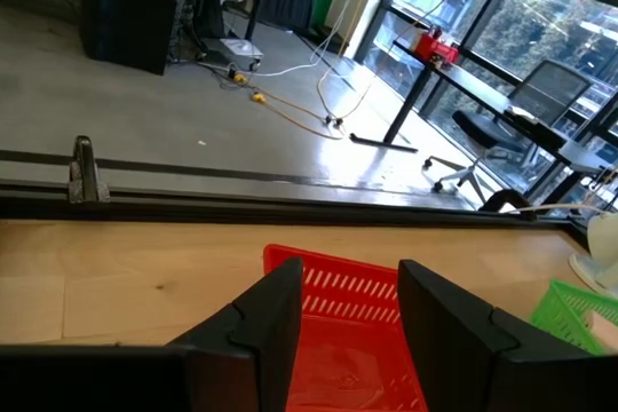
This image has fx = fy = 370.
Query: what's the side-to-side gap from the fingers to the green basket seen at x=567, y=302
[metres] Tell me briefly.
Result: That's 0.245 metres to the right.
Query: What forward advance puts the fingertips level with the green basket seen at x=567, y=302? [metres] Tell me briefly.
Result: Approximately 0.222 metres.
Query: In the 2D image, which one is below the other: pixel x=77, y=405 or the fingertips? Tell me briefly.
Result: Pixel x=77, y=405 appears below the fingertips in the 2D image.
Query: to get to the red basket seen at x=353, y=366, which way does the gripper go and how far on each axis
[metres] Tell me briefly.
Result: Estimate: 0.018 metres to the right, 0.149 metres down and 0.123 metres forward.
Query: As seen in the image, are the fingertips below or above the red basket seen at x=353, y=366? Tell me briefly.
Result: The fingertips appear above the red basket seen at x=353, y=366 in the image.
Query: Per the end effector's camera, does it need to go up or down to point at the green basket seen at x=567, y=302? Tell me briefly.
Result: Shift down.
